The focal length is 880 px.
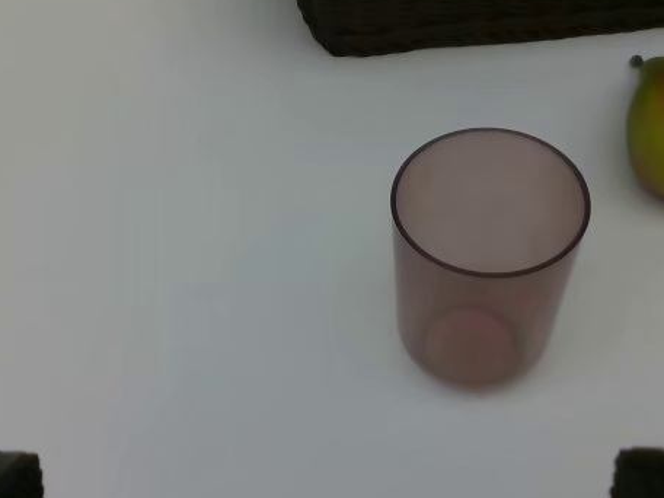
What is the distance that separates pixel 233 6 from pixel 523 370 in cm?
28.0

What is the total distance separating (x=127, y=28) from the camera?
0.504 m

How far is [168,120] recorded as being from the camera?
1.510 feet

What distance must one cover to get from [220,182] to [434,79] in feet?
0.409

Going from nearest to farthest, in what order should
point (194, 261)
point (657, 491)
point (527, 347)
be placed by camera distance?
point (657, 491), point (527, 347), point (194, 261)

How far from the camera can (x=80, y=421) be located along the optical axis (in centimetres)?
36.0

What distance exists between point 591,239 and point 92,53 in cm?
28.7

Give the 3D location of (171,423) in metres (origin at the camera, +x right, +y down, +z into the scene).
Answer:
(-0.066, 0.071, 0.357)

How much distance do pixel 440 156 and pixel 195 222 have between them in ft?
0.486

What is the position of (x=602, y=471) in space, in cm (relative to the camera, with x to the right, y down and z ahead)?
(9.9, 8.2, 33.0)

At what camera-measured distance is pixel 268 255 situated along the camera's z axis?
404 mm

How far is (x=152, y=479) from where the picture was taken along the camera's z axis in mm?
343

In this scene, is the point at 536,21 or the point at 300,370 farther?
the point at 536,21

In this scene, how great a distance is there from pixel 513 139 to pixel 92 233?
0.690 ft

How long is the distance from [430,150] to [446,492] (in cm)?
12.7

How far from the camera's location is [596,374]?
0.355 metres

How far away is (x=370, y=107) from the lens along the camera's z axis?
1.493 ft

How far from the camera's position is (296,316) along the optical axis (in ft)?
1.257

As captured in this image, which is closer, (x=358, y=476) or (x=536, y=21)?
(x=358, y=476)

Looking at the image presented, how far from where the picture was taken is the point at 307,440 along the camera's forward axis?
0.348 metres

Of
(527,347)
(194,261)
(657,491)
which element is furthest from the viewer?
(194,261)

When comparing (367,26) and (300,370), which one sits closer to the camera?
(300,370)

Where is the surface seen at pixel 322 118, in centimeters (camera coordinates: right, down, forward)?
(-0.5, -6.7, 45.3)
